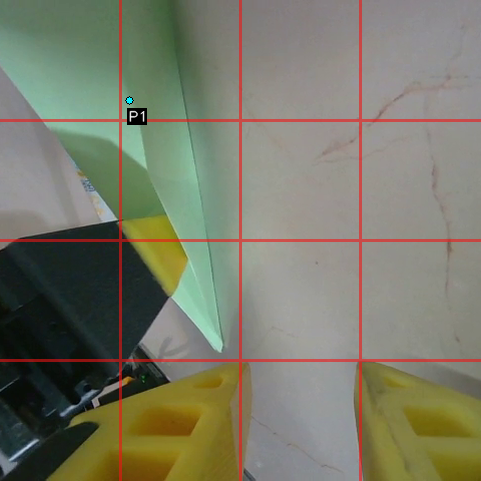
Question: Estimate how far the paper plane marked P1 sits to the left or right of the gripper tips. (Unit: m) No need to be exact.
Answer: left 0.07

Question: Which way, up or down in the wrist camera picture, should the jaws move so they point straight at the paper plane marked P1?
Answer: up

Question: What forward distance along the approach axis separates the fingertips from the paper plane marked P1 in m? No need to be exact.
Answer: 0.10

